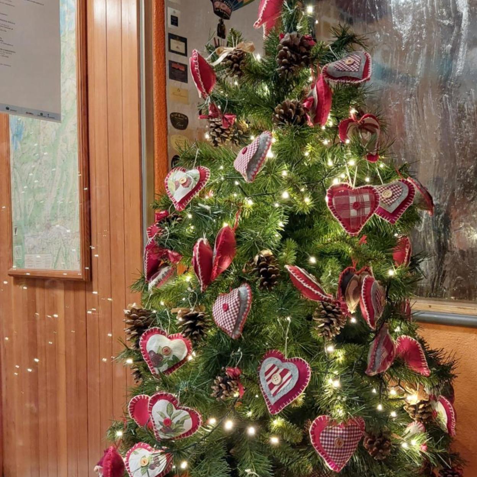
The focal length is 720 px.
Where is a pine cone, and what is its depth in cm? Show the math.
Pixel: (137, 322)
Opposite edges: (133, 346), (140, 306)
Span in pixels = √((140 − 133)² + (346 − 306)²) = 41 px
Physical span ≈ 7.0 cm
Distance = focal length × physical span ÷ span in pixels = 720 × 7.0 ÷ 41 = 122.9 cm
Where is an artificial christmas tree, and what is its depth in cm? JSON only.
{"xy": [288, 310], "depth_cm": 113.1}
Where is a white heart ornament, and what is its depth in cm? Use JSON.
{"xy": [146, 465], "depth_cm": 113.0}
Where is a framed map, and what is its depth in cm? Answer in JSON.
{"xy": [55, 156], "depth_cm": 169.4}
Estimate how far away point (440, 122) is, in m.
1.517
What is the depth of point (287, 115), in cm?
113.5
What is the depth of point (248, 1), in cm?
187.9
